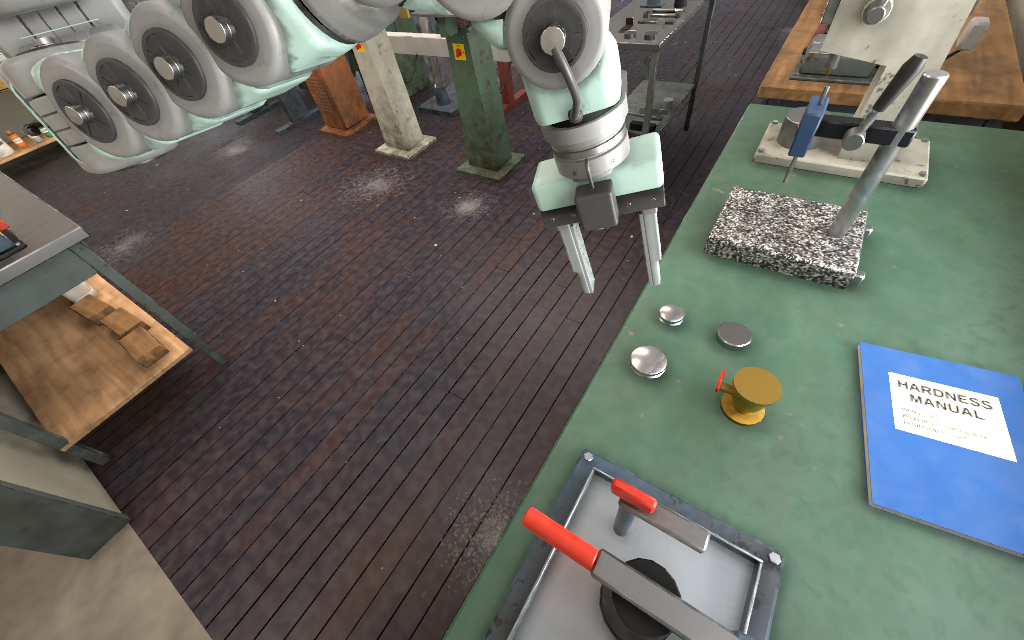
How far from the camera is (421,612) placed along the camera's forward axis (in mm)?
1257

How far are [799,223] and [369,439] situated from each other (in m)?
1.650

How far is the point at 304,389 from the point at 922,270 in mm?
2180

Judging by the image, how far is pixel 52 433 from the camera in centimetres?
159.0

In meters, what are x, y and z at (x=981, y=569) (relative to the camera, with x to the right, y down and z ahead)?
(0.605, 0.322, 0.503)

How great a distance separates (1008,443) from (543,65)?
0.856 m

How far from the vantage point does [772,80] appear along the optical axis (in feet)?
4.669

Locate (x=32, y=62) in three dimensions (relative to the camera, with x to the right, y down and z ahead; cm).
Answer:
(-42.5, -22.8, 34.5)

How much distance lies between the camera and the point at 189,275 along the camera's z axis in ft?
8.494

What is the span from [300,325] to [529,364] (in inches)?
51.61

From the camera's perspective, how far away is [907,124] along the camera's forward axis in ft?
2.118

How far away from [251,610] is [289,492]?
380mm

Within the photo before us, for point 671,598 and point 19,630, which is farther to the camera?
point 19,630

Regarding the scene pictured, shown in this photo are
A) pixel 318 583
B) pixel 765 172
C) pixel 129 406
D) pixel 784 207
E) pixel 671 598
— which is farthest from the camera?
pixel 129 406

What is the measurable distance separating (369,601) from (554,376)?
3.446ft

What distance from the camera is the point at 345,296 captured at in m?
2.256

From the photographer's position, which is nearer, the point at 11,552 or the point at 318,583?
the point at 318,583

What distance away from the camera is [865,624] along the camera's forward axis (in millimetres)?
485

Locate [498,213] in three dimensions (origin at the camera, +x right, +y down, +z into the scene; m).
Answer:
(-0.089, -0.702, 2.570)

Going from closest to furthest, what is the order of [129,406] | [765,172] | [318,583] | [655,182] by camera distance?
[655,182]
[765,172]
[318,583]
[129,406]

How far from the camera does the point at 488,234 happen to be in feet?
8.015

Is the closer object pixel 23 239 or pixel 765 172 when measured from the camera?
pixel 765 172

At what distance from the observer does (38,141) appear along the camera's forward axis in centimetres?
408.8
